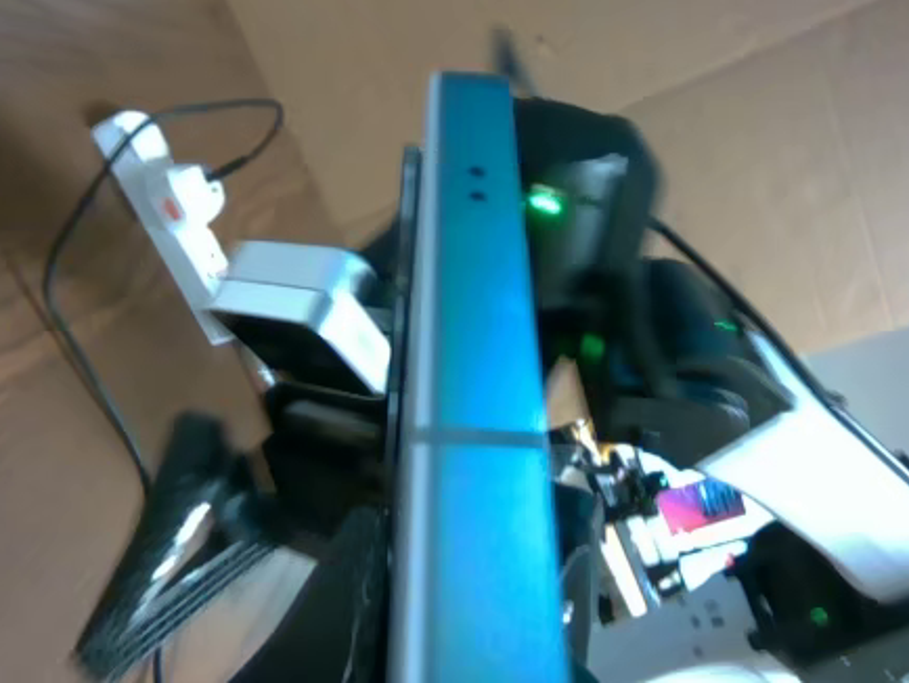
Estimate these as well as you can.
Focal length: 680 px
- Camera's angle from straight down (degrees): 76
